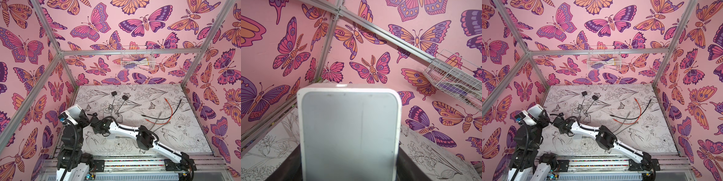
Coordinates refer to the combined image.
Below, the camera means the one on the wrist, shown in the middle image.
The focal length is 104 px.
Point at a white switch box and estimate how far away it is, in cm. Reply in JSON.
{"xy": [350, 132], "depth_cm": 7.4}
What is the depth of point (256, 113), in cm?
37.0
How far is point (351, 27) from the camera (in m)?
0.565
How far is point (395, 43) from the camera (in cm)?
51.5
